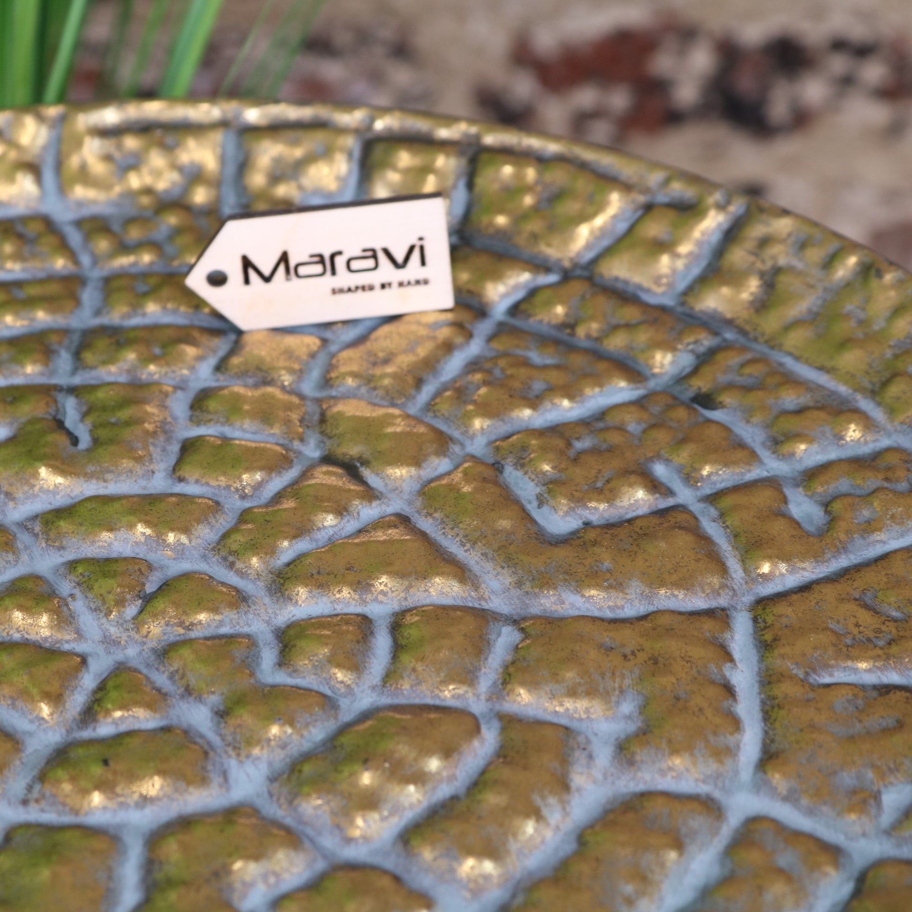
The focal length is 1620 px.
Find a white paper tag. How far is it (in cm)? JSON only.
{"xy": [328, 263], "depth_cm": 30.0}
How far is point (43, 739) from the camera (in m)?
0.24
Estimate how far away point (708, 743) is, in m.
0.24
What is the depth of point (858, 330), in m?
0.29
